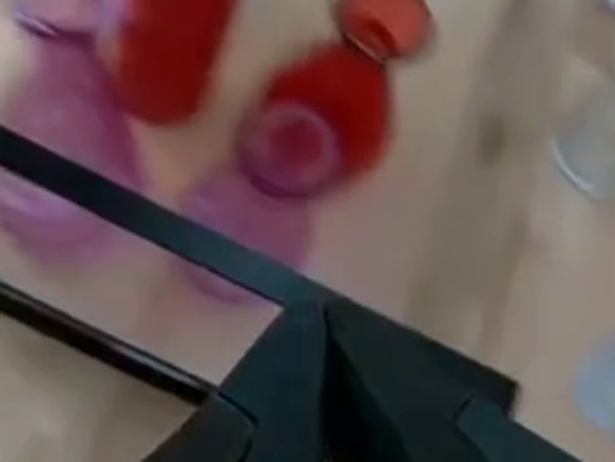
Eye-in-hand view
Seen from the camera, the spot at (302, 381) lies at a depth of 0.078m.
The Euclidean distance from the spot at (19, 386) to the spot at (467, 5) measures 0.331m.
Between the spot at (430, 117) and the spot at (268, 175), the one closer to the camera is the spot at (268, 175).
From the viewpoint of this photo, the spot at (235, 435) is 0.066m away.
